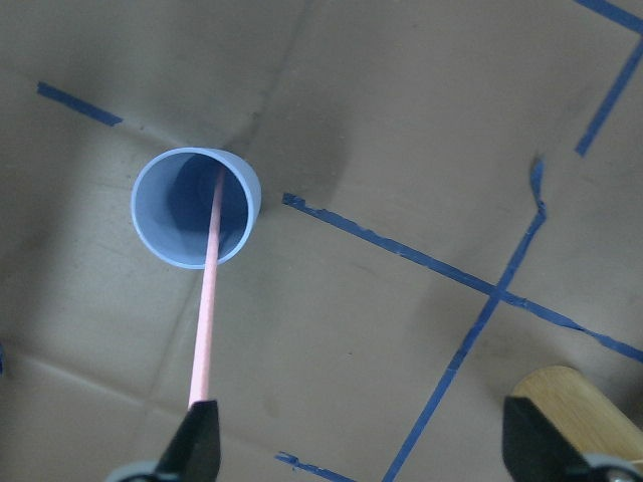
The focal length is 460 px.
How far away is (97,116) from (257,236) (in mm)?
166

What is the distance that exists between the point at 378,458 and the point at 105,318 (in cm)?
29.4

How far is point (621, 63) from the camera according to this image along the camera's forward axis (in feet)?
1.20

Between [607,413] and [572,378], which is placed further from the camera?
[572,378]

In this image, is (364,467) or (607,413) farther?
(364,467)

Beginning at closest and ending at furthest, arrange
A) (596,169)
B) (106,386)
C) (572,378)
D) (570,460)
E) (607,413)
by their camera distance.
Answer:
(570,460) → (607,413) → (596,169) → (572,378) → (106,386)

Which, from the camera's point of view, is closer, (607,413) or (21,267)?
(607,413)

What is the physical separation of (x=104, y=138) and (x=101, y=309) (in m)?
0.16

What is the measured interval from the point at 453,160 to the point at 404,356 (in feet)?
0.60

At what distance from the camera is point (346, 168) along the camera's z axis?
1.284ft

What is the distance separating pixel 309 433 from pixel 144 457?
0.555ft

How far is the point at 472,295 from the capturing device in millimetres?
415

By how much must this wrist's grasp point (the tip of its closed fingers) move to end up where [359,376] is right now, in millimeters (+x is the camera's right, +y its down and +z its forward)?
(19, 70, 277)

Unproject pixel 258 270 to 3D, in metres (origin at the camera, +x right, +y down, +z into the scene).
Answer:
(-0.061, 0.029, 0.415)

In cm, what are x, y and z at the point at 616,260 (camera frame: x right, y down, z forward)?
(25.2, 2.0, 40.4)

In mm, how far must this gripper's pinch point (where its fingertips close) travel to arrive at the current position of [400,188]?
261

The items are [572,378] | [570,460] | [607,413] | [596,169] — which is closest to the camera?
[570,460]

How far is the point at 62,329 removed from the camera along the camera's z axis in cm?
43.4

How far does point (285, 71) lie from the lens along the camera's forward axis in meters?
0.38

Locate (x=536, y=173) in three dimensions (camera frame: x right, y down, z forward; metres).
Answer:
(0.174, -0.054, 0.388)

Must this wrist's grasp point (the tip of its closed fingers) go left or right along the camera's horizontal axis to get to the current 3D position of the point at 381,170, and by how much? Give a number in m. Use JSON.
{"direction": "right", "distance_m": 0.034}

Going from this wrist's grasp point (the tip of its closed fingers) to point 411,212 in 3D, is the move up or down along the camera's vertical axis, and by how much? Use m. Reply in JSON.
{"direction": "up", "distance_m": 0.082}

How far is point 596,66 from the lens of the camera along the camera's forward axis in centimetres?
36.7

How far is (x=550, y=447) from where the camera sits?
0.12 meters

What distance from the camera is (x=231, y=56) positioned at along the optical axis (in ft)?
1.22

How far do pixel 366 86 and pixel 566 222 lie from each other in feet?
0.68

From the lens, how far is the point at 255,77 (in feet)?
1.24
